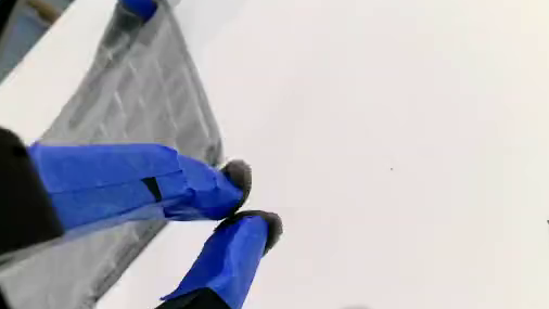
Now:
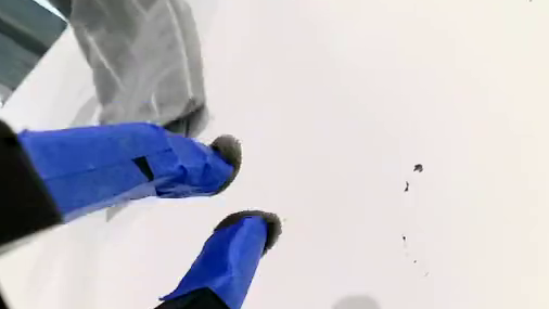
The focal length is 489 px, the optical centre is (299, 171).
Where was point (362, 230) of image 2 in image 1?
[487, 181]
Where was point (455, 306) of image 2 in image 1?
out of view
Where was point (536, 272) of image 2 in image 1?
out of view
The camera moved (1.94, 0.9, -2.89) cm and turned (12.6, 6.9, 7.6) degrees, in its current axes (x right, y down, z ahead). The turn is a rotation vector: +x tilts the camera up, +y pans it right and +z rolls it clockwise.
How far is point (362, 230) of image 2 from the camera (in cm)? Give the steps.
Match in image 1: (487, 181)
Lens distortion: small
Without the rotation = (487, 181) rotated by (-12.6, -6.9, -7.6) degrees = (432, 267)
Shift in x = 432 - 362 = 70 px
Pixels from centre = 432 - 299 = 133 px
Depth = (focal length · move right - pixels from centre · move ahead) / shift = (489 · 1.94 - 133 · (-2.89)) / 70 = (948.66 - (-384.37)) / 70 = 1333.03 / 70 = 19.0 cm
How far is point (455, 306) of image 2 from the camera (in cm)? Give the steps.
Match in image 1: out of view, so can't triangulate
Depth by eye ≈ 15.8 cm
